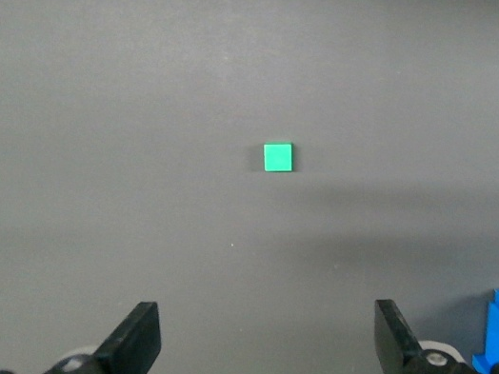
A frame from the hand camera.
Question: Not the length, the width: how wide is the green cube? [cm] Just the number.
Answer: 3.8

Question: What's the range from the camera to the green cube? [cm] Just the number.
Answer: 50.6

